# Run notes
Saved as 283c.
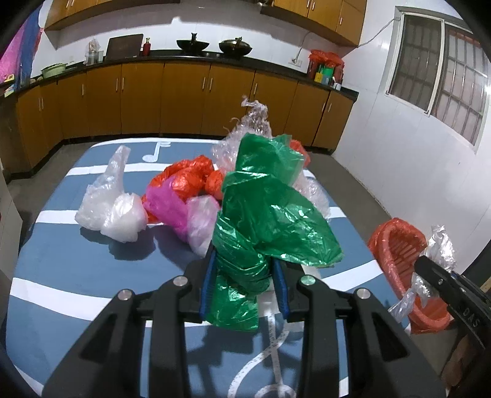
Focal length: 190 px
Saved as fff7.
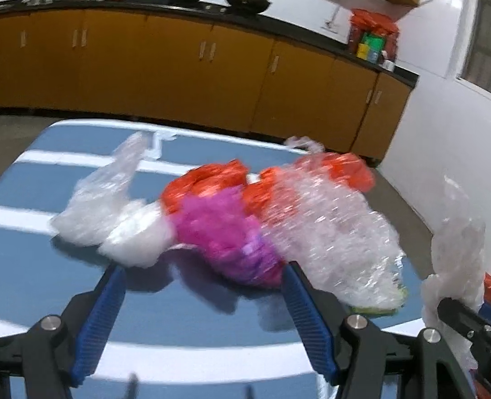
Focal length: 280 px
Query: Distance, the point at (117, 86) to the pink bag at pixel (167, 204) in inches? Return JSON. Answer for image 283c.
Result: {"answer_in": 64.5}
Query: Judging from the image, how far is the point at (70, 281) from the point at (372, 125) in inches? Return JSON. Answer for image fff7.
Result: {"answer_in": 84.4}
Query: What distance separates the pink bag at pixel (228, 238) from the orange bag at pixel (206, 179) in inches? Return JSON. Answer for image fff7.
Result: {"answer_in": 3.6}
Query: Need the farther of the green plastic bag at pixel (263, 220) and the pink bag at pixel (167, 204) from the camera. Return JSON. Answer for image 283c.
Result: {"answer": "pink bag"}
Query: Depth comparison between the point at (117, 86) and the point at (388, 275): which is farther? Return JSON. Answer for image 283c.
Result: {"answer": "point at (117, 86)"}
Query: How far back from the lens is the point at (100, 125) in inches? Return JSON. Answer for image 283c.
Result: {"answer_in": 48.8}
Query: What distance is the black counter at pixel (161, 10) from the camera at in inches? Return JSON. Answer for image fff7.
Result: {"answer_in": 48.6}
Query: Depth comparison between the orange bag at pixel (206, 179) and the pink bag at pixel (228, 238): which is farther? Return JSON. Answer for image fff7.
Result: {"answer": "orange bag"}
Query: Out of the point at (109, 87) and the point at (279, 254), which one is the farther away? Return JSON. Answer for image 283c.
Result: {"answer": "point at (109, 87)"}
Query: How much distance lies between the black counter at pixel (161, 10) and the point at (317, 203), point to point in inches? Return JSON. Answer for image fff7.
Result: {"answer_in": 60.6}
